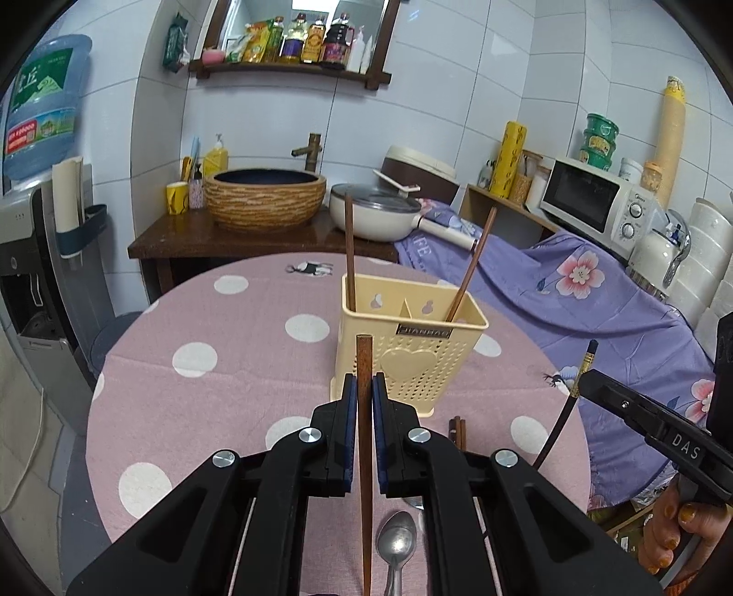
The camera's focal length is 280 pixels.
Operator: Work out how far pixel x=508, y=426 is from the camera's viewpoint.
Robot: 0.342 m
Operator: If you measured straight from pixel x=366, y=278 to pixel x=402, y=142 with a ruler, what would you get?
Robot: 1.012 m
Operator: From the camera's viewpoint, is pixel x=390, y=416 closer in than pixel x=366, y=278? Return a boolean.
Robot: True
Operator: Is it pixel x=402, y=142 or pixel x=539, y=370 that's closer to the camera?
Robot: Pixel x=539, y=370
Operator: How far into the scene is pixel x=573, y=450, counting from the camera?
Robot: 0.306 m
Operator: Tell me how far it is between pixel x=544, y=102 and pixel x=539, y=370.
Robot: 1.252 m
